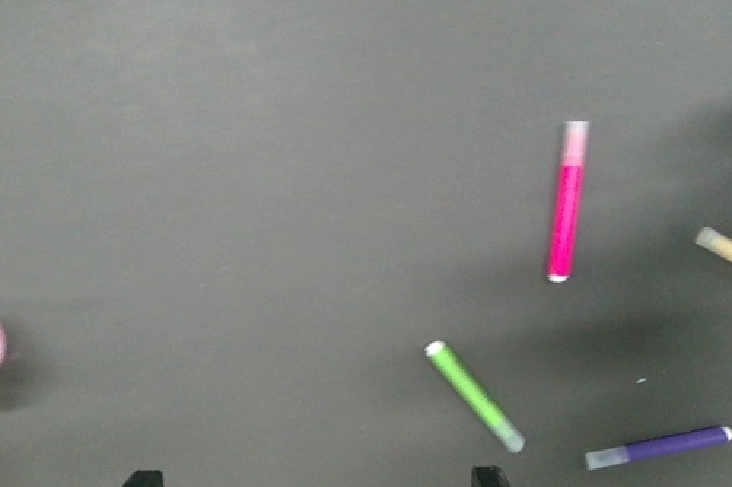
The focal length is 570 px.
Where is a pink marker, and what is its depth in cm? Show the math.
Pixel: (576, 129)
Opposite edges: (558, 281), (578, 122)
Size in pixels = √((578 − 558)² + (281 − 122)²) = 160 px
Actual size ≈ 13.0 cm
Depth = focal length × actual size / size in pixels = 570 × 13.0 / 160 = 46.3 cm
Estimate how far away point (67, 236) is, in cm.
49.1
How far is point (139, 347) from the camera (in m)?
0.518
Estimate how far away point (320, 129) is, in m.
0.462
